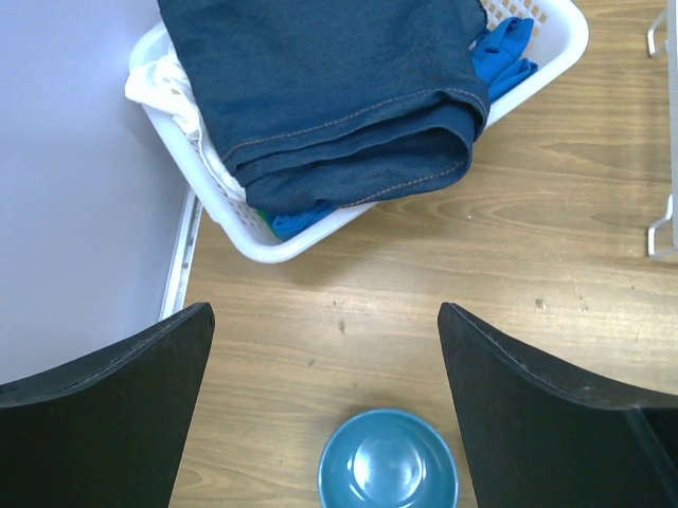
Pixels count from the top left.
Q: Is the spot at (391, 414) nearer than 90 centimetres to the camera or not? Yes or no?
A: yes
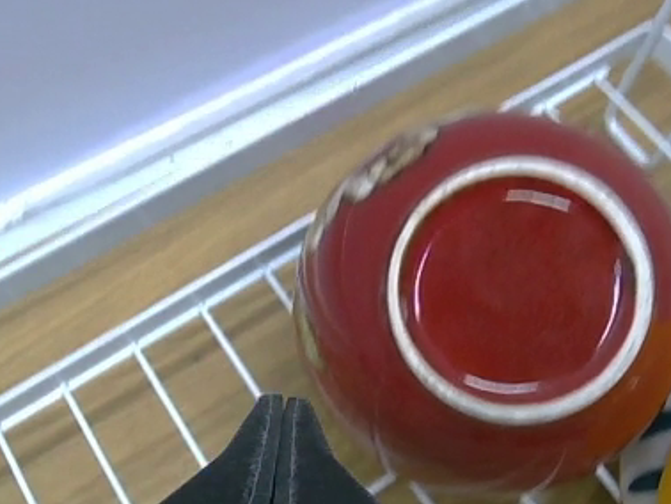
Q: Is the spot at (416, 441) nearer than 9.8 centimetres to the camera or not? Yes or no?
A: no
